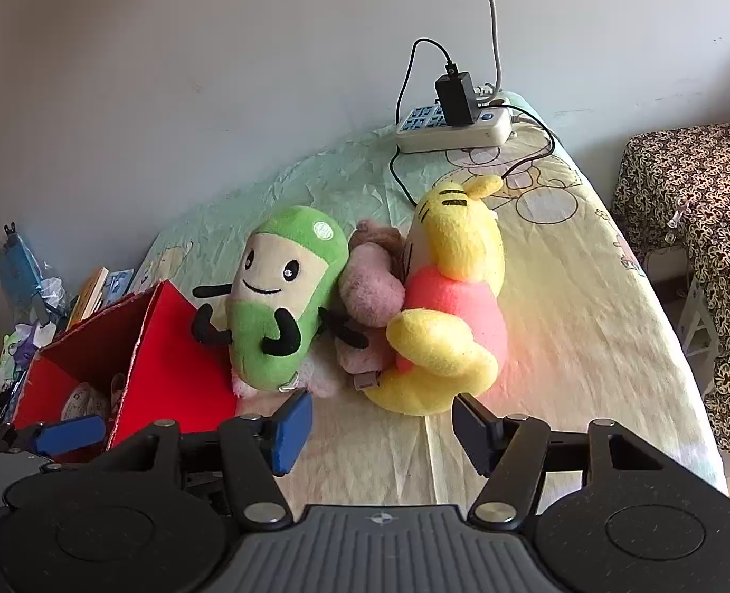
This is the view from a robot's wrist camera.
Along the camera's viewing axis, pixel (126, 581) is 0.035 m out.
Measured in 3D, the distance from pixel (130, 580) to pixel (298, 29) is 0.684 m.
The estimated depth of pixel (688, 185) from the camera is 0.467 m.
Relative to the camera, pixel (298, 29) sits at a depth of 0.527 m.
